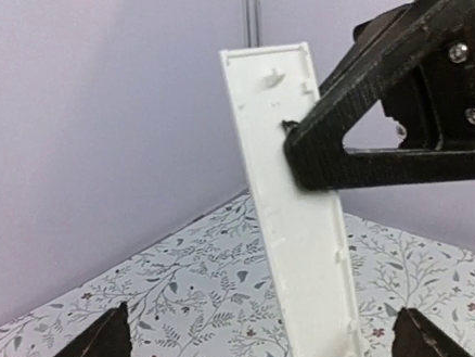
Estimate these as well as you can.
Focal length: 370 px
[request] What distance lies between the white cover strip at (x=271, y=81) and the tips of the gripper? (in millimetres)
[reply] 67 millimetres
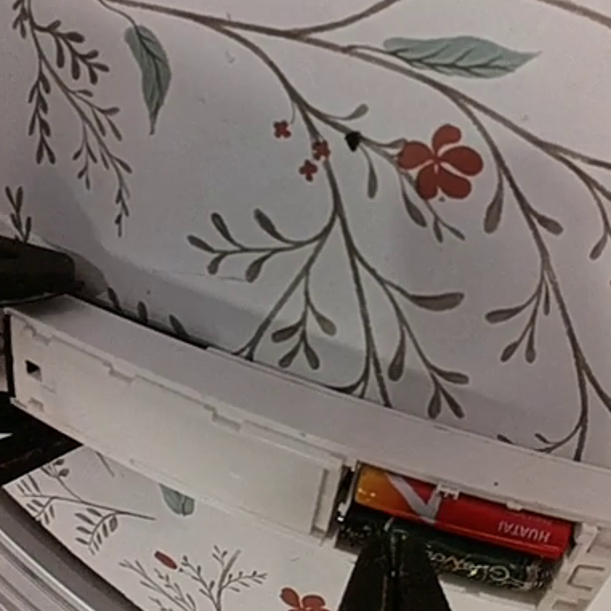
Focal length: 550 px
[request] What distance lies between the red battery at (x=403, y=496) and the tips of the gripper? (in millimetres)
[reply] 12 millimetres
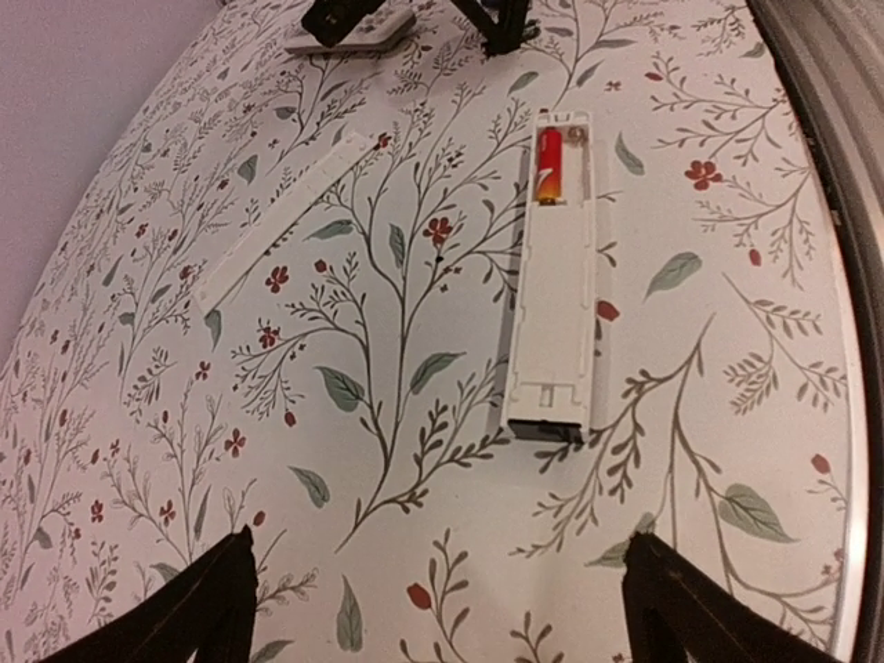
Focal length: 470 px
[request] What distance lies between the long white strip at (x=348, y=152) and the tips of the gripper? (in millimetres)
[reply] 251 millimetres
